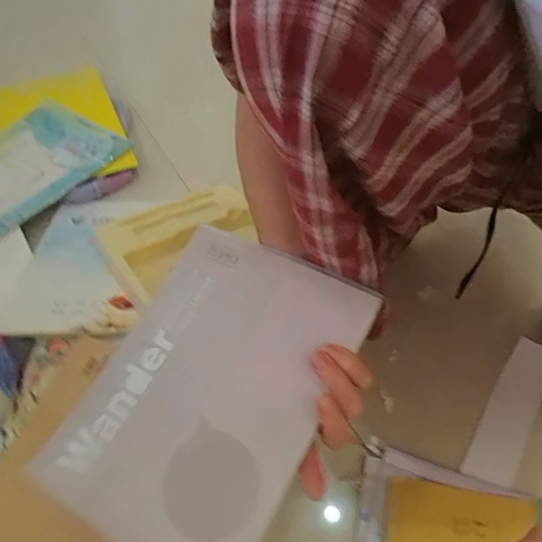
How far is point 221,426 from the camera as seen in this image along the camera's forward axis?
32.9 cm

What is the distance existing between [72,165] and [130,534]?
541 mm

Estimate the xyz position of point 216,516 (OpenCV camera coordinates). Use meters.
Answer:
(-0.040, 0.180, 0.301)

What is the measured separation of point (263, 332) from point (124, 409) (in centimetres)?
13.3

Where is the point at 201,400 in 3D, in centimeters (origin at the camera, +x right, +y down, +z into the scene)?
(-5.7, 10.5, 34.2)

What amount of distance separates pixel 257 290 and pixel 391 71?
0.706 ft

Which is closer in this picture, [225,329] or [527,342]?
[225,329]

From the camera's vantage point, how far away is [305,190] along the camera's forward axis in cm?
25.9

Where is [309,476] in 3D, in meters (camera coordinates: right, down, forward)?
(0.027, 0.149, 0.299)

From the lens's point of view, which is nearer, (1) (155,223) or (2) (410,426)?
(2) (410,426)

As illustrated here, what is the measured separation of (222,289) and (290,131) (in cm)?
19.2

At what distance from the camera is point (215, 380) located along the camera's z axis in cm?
34.6

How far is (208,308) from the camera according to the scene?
1.248 ft

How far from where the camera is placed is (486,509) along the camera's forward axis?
0.396m

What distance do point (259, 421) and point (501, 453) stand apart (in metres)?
0.292

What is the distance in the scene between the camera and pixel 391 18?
181mm

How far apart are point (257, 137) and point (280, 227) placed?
0.080 meters

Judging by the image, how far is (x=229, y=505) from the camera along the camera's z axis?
0.303m

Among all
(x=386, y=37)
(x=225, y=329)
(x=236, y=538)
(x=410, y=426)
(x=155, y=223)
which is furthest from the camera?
(x=155, y=223)

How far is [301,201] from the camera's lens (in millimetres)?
275

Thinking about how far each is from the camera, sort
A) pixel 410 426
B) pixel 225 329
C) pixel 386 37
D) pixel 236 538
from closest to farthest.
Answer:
1. pixel 386 37
2. pixel 236 538
3. pixel 225 329
4. pixel 410 426

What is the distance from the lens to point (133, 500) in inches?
12.20

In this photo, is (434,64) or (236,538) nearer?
(434,64)
